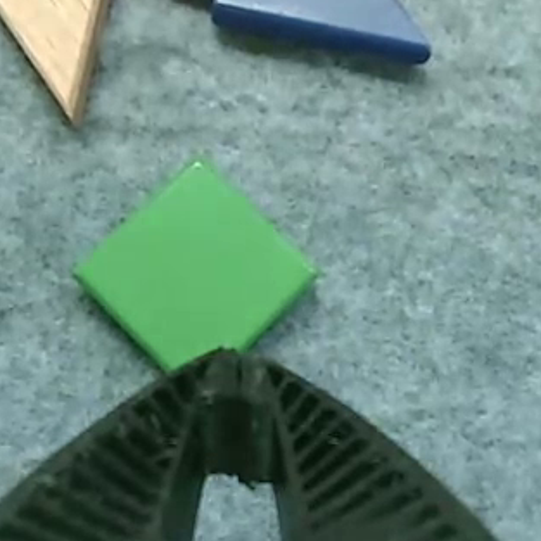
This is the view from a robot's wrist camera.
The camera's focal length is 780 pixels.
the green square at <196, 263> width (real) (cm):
3.5
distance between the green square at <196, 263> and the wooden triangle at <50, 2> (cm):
6.3
